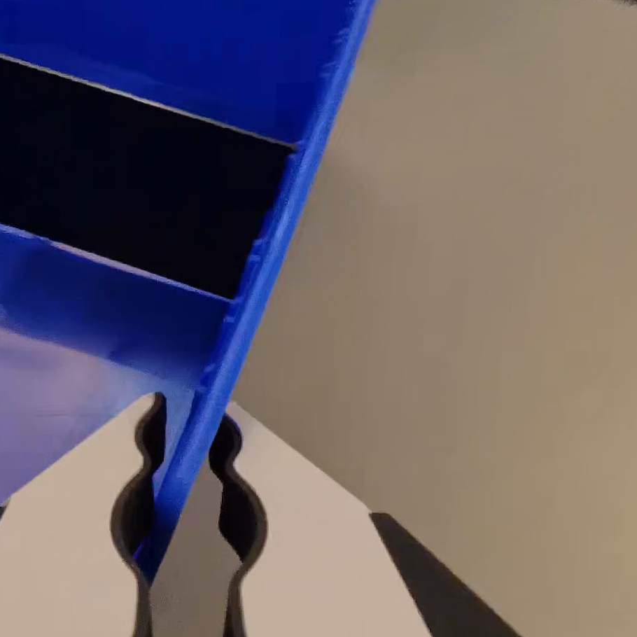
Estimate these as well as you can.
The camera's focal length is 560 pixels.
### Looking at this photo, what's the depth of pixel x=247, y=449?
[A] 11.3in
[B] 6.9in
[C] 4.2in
C

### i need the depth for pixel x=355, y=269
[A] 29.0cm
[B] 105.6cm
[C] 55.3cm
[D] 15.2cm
A

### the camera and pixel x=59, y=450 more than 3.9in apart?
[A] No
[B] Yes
B

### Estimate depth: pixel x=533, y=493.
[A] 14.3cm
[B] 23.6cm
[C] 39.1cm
B

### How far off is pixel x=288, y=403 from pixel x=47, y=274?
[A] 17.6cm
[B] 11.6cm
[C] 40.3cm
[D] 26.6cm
B

